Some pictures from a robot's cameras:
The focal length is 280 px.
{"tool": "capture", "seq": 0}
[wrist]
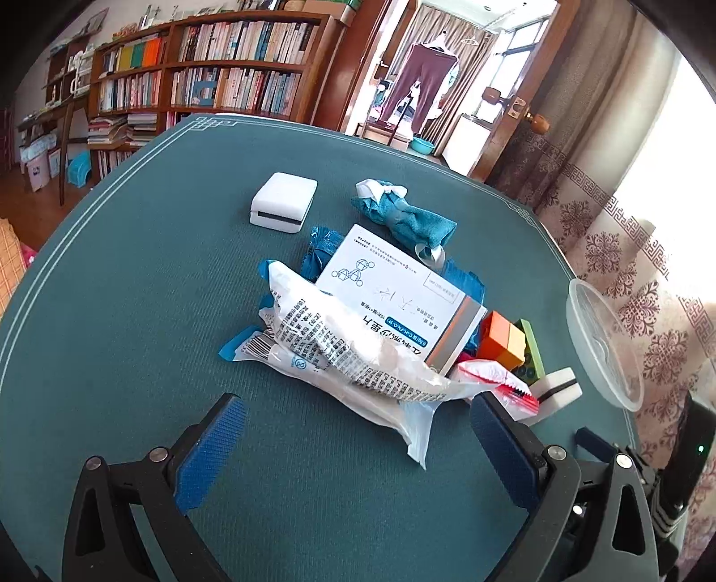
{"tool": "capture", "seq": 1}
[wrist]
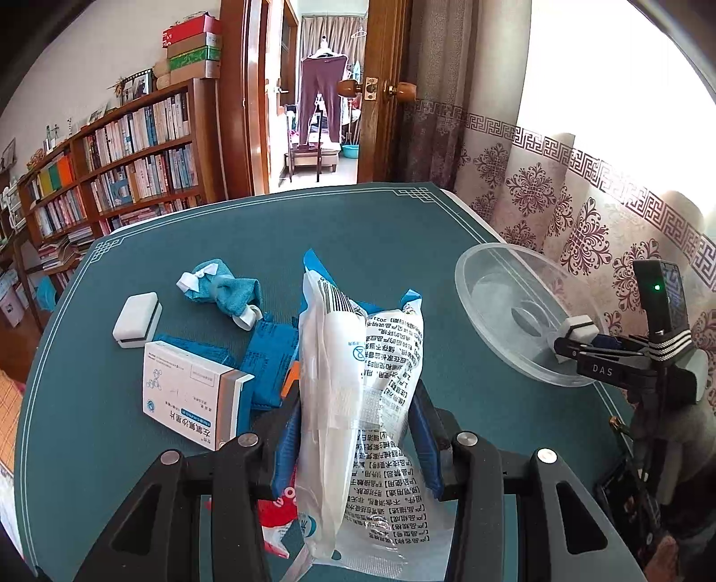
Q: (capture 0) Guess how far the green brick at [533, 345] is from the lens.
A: Around 20.3cm.
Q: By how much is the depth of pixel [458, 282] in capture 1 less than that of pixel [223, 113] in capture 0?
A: 9.4cm.
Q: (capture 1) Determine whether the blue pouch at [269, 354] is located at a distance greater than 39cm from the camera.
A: No.
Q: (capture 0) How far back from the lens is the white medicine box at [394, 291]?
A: Around 16.7cm.
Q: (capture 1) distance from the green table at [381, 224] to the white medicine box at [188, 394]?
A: Around 35.7cm.
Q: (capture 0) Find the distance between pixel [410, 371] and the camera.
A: Around 12.9cm.
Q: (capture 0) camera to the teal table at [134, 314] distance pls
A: Around 13.7cm.
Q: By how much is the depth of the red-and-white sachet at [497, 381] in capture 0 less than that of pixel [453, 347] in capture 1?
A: 11.2cm.
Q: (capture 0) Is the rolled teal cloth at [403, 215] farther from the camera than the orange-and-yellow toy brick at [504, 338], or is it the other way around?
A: The rolled teal cloth.
